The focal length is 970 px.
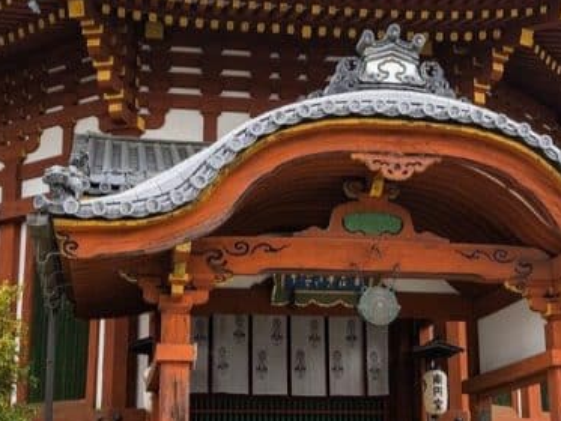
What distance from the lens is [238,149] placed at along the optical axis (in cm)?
829

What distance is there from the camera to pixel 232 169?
8.35 meters

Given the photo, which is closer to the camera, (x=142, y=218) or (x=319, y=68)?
(x=142, y=218)

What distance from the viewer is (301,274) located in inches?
370

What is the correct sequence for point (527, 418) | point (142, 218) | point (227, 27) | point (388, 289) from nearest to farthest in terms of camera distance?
1. point (142, 218)
2. point (388, 289)
3. point (227, 27)
4. point (527, 418)

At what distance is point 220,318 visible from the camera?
12.4 metres

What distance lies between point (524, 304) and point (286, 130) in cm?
372

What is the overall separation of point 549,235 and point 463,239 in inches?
55.5

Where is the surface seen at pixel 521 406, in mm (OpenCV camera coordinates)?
(3822, 3123, 15468)

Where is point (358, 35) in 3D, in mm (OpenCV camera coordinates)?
(941, -2112, 11895)

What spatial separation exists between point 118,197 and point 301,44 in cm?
489

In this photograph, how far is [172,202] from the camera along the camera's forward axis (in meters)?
8.13

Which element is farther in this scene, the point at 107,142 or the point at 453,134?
the point at 107,142

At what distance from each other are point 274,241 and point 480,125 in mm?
2138

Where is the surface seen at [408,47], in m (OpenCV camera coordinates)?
(1.24, -1.58, 9.57)

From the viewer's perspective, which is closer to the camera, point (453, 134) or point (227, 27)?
point (453, 134)

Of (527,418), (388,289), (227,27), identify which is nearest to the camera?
(388,289)

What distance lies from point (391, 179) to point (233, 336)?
164 inches

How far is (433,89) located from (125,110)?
4.09m

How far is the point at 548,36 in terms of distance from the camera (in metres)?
12.4

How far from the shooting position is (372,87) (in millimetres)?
9202

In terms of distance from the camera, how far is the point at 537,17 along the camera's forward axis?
11.8 meters

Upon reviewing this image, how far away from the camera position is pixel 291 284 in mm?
10763
